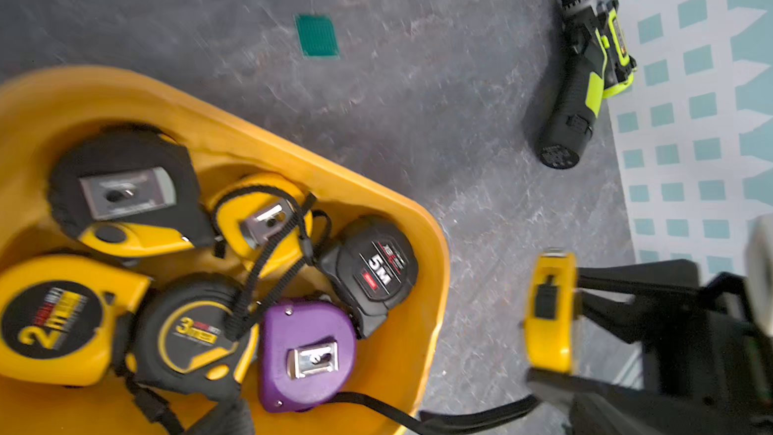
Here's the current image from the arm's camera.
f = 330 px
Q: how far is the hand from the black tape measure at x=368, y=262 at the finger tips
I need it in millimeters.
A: It measures 150 millimeters.
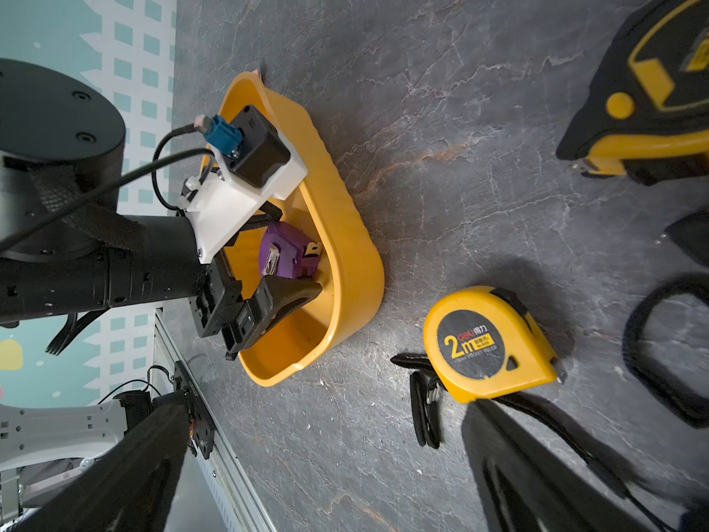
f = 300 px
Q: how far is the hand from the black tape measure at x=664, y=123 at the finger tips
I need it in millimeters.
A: It measures 144 millimeters.
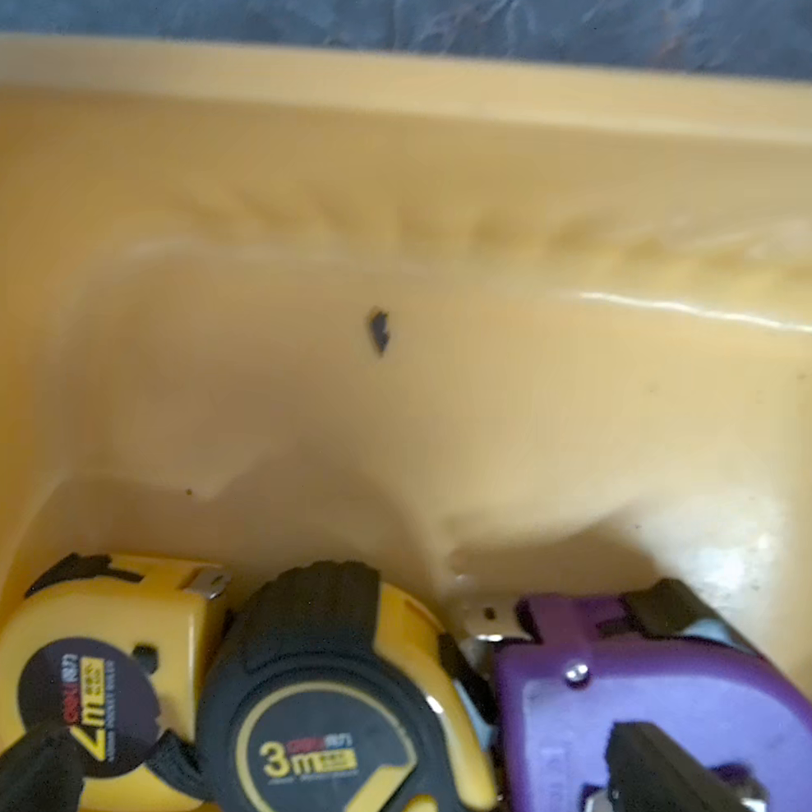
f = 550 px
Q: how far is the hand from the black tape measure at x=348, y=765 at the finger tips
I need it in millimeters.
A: It measures 22 millimeters.
